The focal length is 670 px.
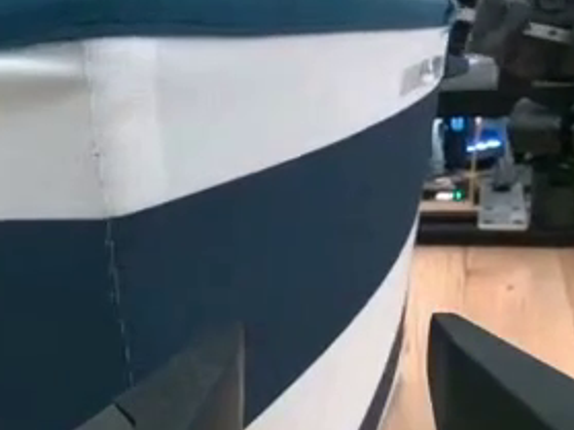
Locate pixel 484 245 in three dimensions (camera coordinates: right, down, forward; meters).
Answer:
(0.200, 0.032, 0.679)

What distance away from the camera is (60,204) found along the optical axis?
0.140m

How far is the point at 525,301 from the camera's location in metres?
0.554

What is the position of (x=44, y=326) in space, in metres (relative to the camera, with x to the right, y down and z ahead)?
(-0.055, 0.025, 0.150)

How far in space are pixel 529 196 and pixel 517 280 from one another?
13.9 cm

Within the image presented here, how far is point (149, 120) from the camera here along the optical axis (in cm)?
14.1

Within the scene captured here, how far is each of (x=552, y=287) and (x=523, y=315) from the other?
0.213 feet

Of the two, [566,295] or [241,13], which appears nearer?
[241,13]

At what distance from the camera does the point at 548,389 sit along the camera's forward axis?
7.7cm

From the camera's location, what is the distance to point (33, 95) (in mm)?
133

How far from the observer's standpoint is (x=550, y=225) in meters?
0.690

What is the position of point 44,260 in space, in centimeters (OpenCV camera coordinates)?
(-5.3, 1.0, 14.5)

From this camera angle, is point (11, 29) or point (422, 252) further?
point (422, 252)

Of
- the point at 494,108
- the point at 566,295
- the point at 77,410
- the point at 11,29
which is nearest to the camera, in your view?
the point at 11,29

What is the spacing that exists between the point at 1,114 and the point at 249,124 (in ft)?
0.201

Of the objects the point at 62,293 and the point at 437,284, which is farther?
the point at 437,284

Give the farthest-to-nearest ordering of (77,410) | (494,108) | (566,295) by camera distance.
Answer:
(494,108) > (566,295) > (77,410)

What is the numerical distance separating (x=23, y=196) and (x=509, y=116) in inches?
24.02

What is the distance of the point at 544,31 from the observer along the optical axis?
0.548m

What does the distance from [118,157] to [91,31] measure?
25 millimetres

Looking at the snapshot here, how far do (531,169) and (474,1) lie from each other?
206 mm

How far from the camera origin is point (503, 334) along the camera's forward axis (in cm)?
50.2

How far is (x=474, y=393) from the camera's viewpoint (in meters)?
0.085
